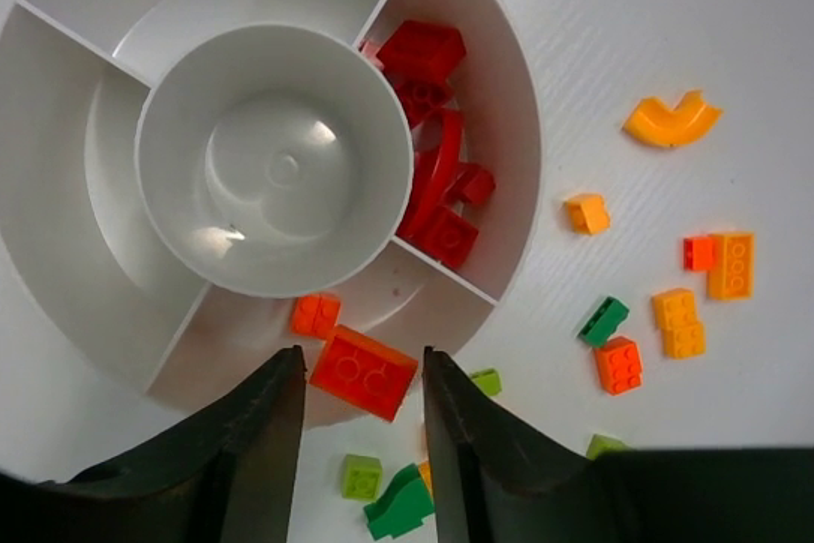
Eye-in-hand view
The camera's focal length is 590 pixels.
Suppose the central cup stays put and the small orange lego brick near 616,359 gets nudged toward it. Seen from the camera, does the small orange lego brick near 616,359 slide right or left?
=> Left.
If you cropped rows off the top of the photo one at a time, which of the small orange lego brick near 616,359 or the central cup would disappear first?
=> The central cup.
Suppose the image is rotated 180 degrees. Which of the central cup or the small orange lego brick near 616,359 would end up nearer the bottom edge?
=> The central cup.
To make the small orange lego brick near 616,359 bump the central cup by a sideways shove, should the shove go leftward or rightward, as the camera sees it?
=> Leftward.
